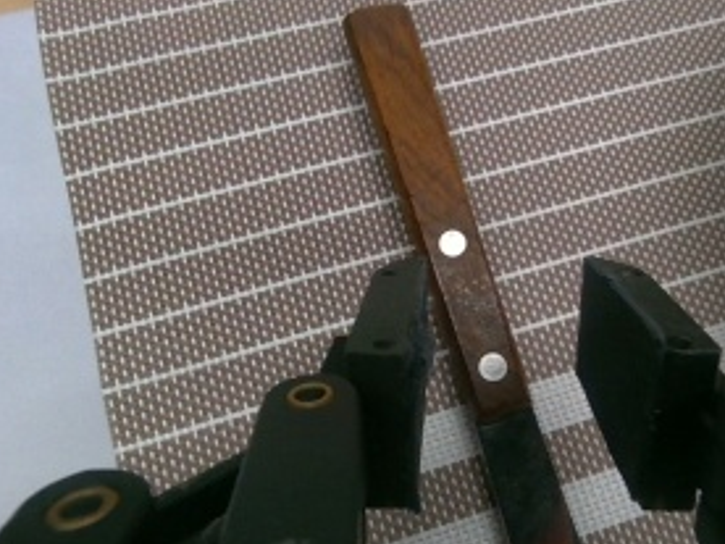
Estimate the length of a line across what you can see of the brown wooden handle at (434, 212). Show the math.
True size ≈ 1.4 cm
Opposite edges: (407, 221), (468, 202)
Size in pixels = √((468 − 407)² + (221 − 202)²) = 64 px
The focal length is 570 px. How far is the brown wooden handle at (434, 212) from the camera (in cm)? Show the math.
Depth = focal length × true size ÷ size in pixels = 570 × 1.4 ÷ 64 = 12.5 cm
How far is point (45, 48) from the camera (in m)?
0.140
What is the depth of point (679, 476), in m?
0.080
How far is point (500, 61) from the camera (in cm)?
14.6
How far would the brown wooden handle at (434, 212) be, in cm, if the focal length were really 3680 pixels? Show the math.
Depth = focal length × true size ÷ size in pixels = 3680 × 1.4 ÷ 64 = 80.5 cm
